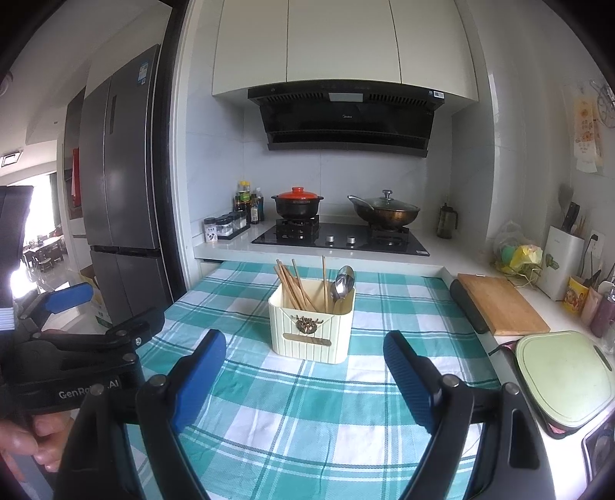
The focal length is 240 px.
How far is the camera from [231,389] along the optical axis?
387 mm

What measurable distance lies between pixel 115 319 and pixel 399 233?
6.408 ft

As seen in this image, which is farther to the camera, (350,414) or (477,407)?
(350,414)

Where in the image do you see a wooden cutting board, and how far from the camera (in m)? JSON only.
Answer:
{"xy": [499, 304], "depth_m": 0.474}

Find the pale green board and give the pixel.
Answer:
(563,379)

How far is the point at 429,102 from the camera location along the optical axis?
756 millimetres

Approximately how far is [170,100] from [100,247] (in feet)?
3.339

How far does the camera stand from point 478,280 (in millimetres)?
606

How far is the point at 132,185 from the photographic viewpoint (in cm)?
85.9

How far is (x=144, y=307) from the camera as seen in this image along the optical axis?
1131mm

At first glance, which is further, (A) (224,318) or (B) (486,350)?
(A) (224,318)

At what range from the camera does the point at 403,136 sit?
101.6cm

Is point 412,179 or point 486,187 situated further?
point 412,179

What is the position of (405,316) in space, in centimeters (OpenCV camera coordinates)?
(27.9, 13.9, 59.7)

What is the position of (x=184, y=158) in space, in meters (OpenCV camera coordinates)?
(-0.488, -0.441, 0.806)

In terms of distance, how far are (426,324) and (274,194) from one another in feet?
3.759

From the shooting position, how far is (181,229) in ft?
2.886

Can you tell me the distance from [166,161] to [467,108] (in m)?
1.423

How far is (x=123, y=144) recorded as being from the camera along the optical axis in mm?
790
